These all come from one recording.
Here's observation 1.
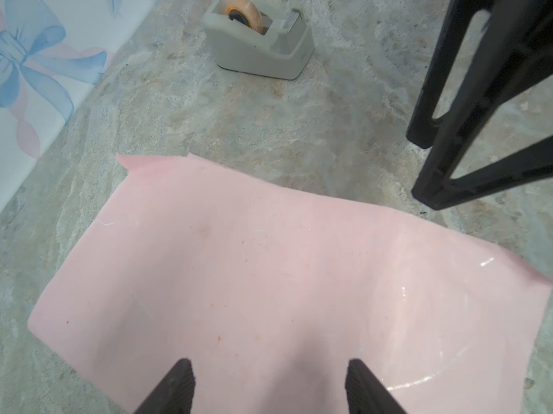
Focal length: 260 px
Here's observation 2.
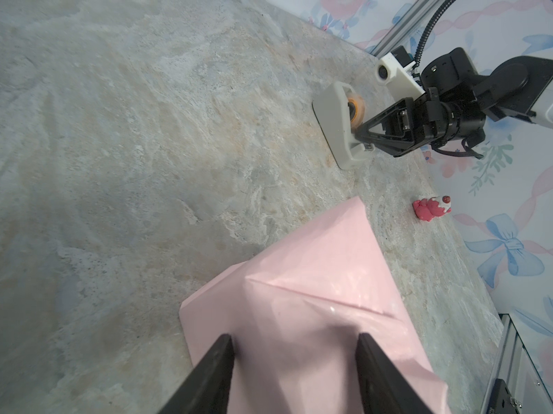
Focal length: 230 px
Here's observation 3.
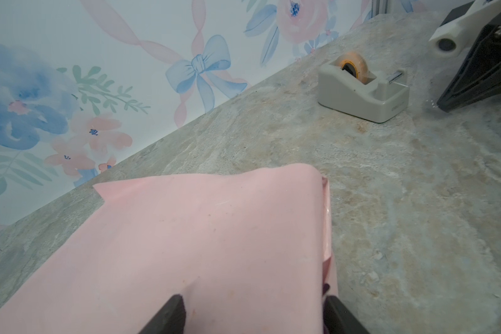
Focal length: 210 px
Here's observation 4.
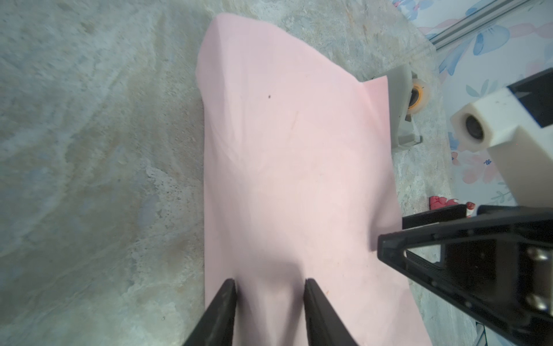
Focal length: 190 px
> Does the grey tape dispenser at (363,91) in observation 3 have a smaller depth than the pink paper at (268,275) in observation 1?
Nope
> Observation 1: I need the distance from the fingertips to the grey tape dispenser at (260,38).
29.4 centimeters
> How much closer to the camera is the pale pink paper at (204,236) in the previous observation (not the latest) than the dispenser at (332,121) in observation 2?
23.0 centimeters
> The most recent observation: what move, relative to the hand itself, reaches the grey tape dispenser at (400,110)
19.5 centimeters to the right / 4.2 centimeters up / 23.5 centimeters forward
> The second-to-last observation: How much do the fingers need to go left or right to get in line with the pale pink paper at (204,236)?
2.9 centimeters to the left
